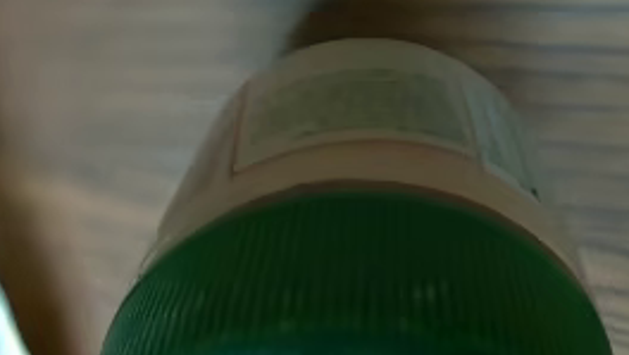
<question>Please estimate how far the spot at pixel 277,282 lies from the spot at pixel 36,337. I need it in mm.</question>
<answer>176 mm</answer>
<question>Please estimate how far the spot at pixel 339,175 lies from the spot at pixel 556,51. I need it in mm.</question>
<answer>99 mm</answer>
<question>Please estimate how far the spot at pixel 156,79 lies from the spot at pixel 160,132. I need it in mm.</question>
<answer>13 mm</answer>
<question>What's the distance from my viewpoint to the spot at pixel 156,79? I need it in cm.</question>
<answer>18.8 cm</answer>
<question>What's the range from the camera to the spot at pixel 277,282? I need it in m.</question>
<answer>0.071 m</answer>
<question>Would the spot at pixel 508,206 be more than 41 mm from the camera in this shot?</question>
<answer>yes</answer>
